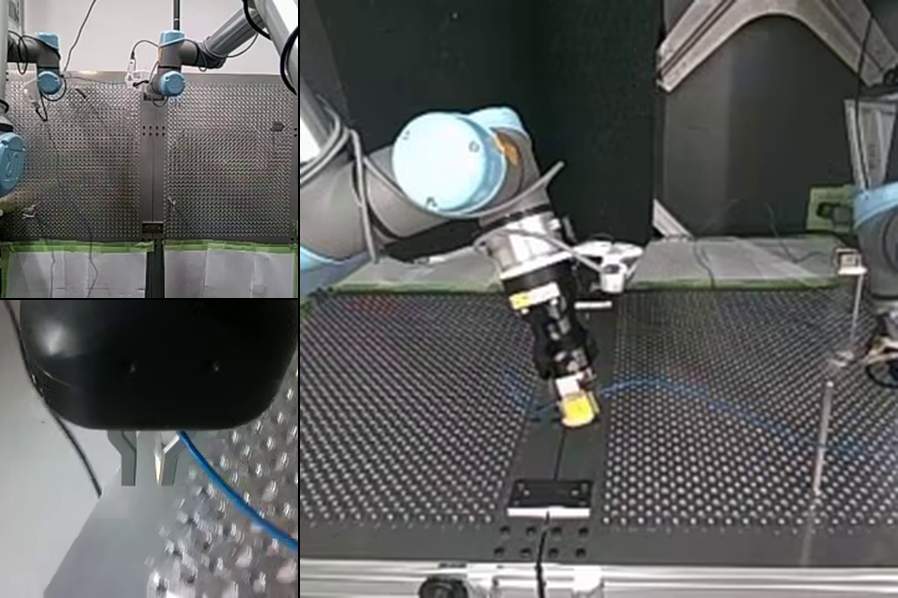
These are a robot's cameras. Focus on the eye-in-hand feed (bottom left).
Seen from the camera, pixel (184, 534) lies at a depth of 20.6 cm.
The vector from pixel (146, 474) to pixel (118, 506) has a length of 2.7 cm.
By my estimate, pixel (152, 508) is 22.2 cm from the camera.
From the lens, pixel (210, 481) is about 22.1 cm away.
Measured from the camera, pixel (146, 474) is 23.8 cm away.
Pixel (117, 564) lies at roughly 20.6 cm from the camera.
Pixel (157, 584) is at a depth of 19.3 cm.
